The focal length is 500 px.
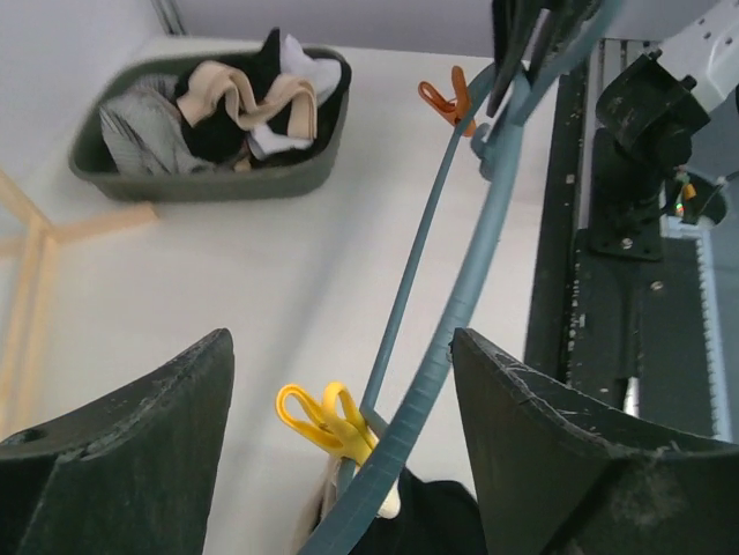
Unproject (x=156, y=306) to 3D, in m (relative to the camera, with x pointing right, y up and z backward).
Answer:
(-0.236, -0.033, -0.539)

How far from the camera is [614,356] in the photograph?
1.521 ft

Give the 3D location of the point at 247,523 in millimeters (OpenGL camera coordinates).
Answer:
(-102, -205, -407)

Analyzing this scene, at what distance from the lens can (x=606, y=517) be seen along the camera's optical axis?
0.063 meters

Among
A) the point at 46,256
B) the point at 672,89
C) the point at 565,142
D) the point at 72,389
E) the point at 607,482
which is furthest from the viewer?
the point at 565,142

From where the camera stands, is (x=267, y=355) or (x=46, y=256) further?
(x=46, y=256)

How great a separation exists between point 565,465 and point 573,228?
528mm

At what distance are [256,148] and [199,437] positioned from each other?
53.1 cm

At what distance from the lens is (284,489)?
0.420 meters

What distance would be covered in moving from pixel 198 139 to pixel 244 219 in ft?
0.353

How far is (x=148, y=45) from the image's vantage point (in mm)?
873

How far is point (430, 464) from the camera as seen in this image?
1.393 ft

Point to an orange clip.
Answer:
[460,90]

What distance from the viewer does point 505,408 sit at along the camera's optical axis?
0.331 feet

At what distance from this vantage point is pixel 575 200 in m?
0.579

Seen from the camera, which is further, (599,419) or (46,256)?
(46,256)

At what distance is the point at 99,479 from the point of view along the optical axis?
0.219 feet

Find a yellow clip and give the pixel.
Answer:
(325, 423)

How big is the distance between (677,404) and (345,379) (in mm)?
290
